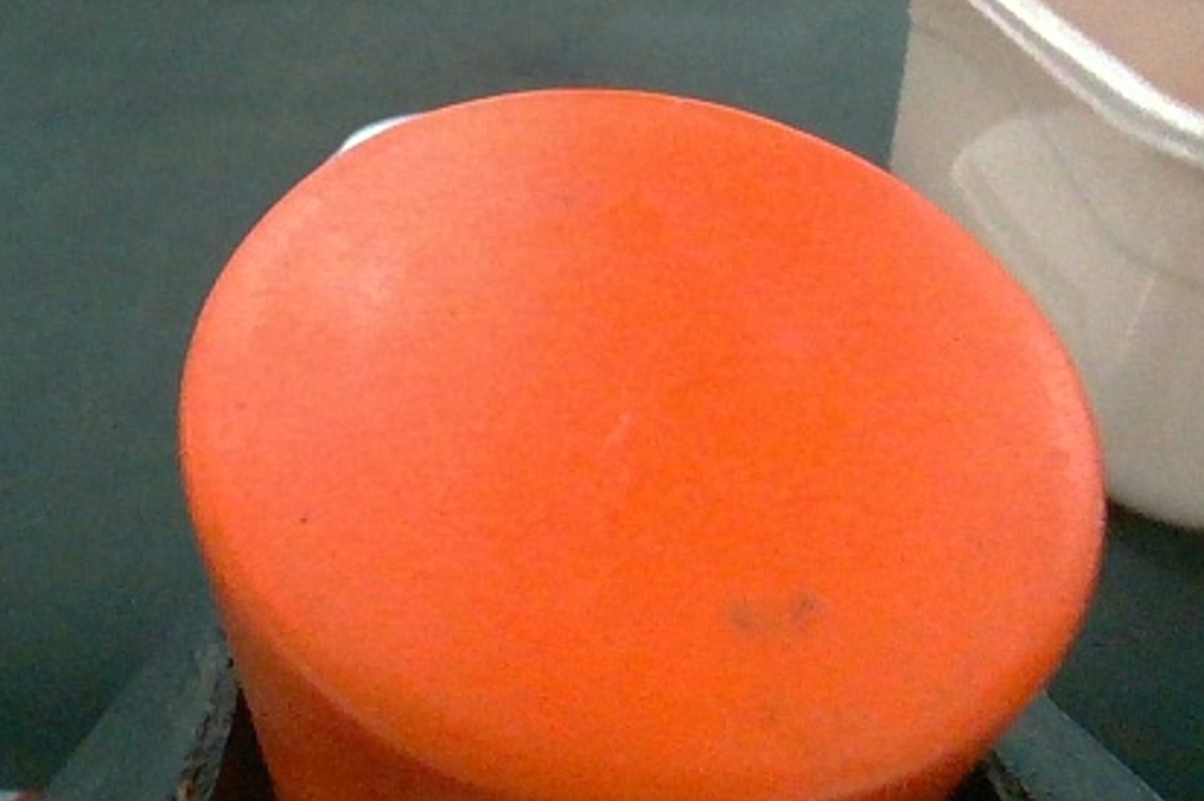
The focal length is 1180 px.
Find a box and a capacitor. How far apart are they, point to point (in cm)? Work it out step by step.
Box: pixel (1158, 190), depth ≈ 33.4 cm
Capacitor: pixel (639, 479), depth ≈ 5.9 cm
Difference in the image plane ≈ 19.8 cm
Depth difference = 33.4 - 5.9 = 27.5 cm
Distance = √(difference in the image plane² + depth difference²) = √(19.8² + 27.5²) = 33.9 cm
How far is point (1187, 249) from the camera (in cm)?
33.2
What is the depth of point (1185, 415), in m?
0.359
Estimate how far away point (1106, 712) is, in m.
0.344
